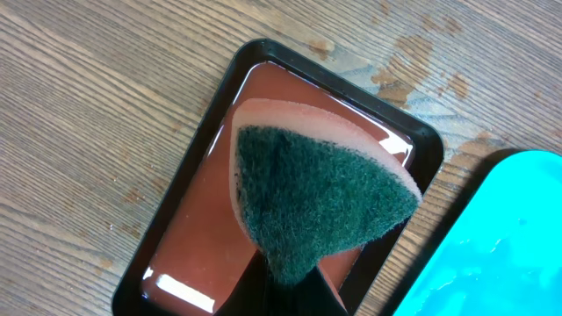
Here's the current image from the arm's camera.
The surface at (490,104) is 0 inches above the table.
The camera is 11 inches above the table.
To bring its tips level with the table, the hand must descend 7 inches.
